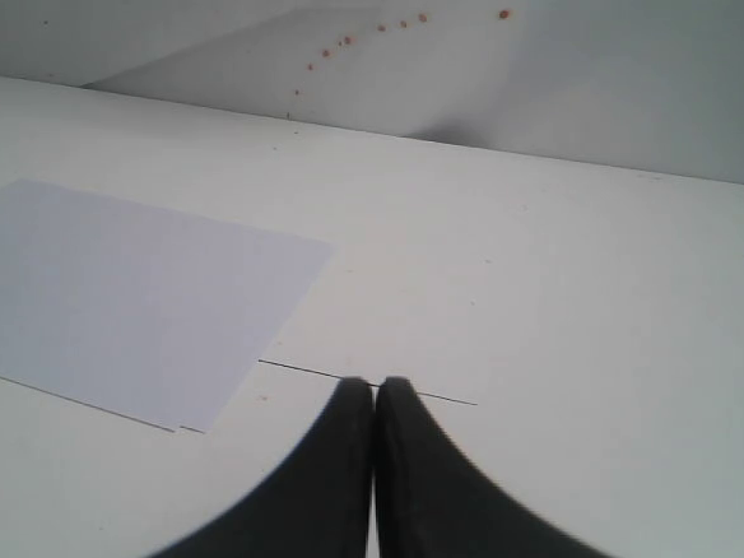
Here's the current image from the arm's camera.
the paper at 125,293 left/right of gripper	left
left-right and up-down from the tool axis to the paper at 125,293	left 0.16 metres, then down 0.09 metres
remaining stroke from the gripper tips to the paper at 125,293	0.31 metres
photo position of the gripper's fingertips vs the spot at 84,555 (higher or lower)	higher
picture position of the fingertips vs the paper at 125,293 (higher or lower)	lower
